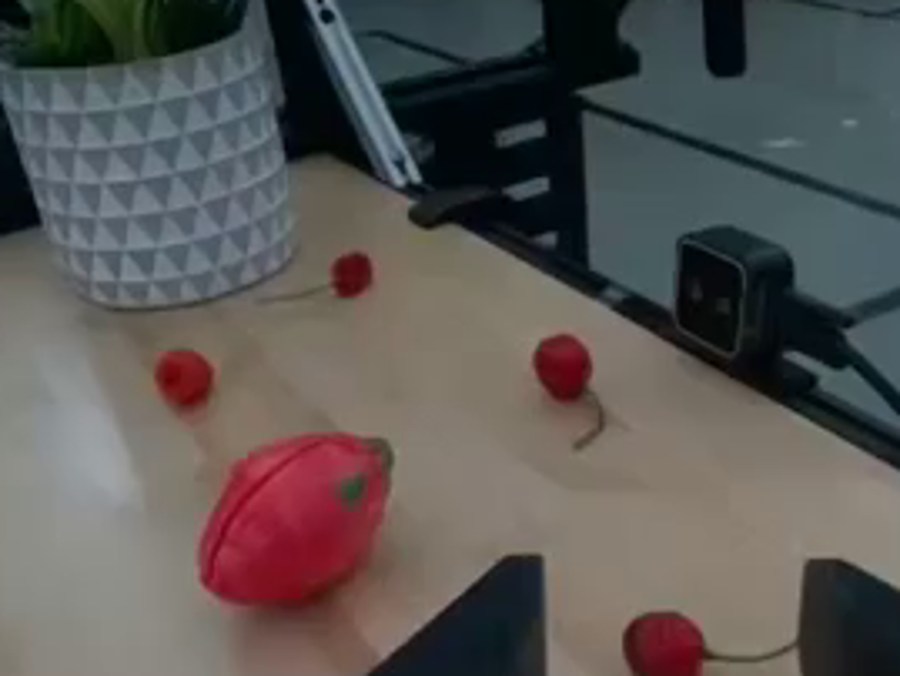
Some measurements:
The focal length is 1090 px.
[request] Edge to edge, how wide is the white plant pot? A rough figure will do. Say it as you would aloud.
[reply] twelve centimetres
[request] How far from the camera would you say the white plant pot is? A rough figure will do. Say it as you would aloud.
[reply] fifty-two centimetres
